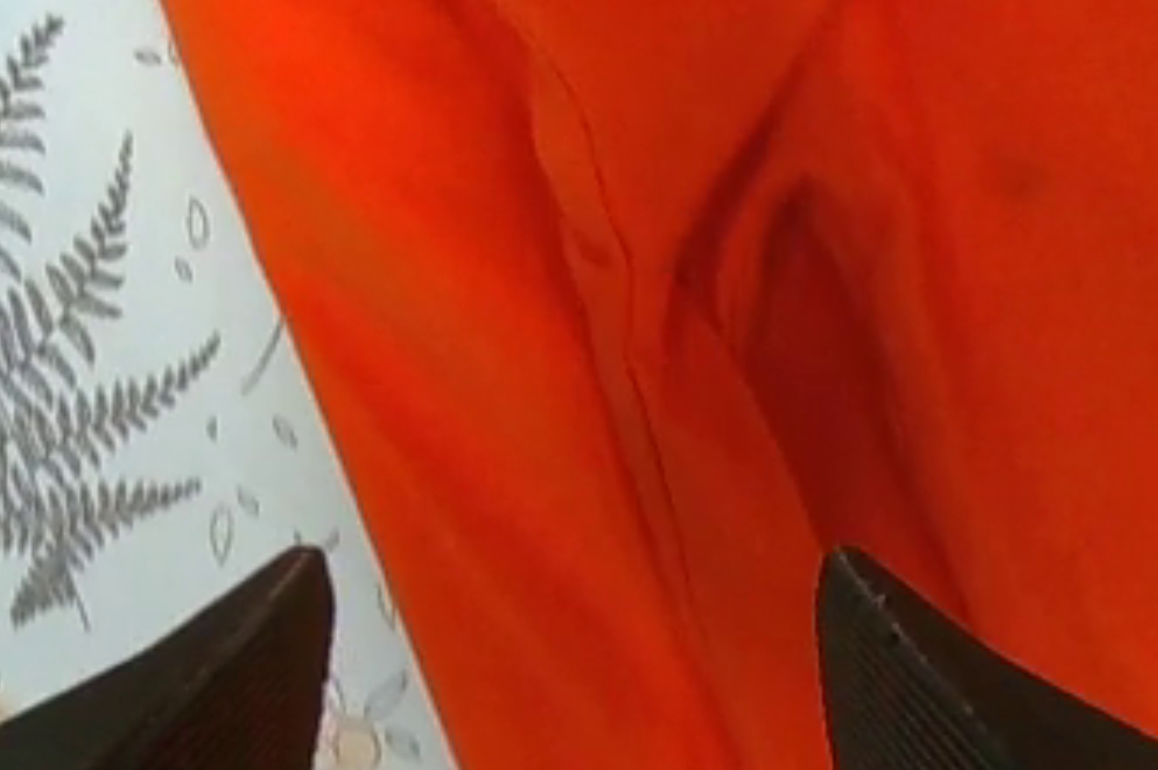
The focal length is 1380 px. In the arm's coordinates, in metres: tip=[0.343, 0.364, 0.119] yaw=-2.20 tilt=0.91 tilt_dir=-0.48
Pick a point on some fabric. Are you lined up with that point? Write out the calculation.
Fabric: pixel (802, 85)
Spot straight below the gripper: (669, 526)
Error right in the image ≈ 0.022 m
Error up in the image ≈ 0.074 m
Image right, in the arm's axes = (cos(yaw), sin(yaw)) = (cos(-2.20), sin(-2.20)) = (-0.589, -0.808)
Image up, in the arm's axes = (-sin(yaw), cos(yaw)) = (0.808, -0.589)
Move = error right · image right + error up · image up = 0.022 · (-0.589, -0.808) + 0.074 · (0.808, -0.589) = (0.047, -0.061) m
New position = tip + move = (0.343, 0.364) + (0.047, -0.061) = (0.390, 0.303) m
Length of the move = √(0.047² + (-0.061)²) = 0.077 m
Lined up (within 0.02 m)? 0.077 ≥ 0.02, so no
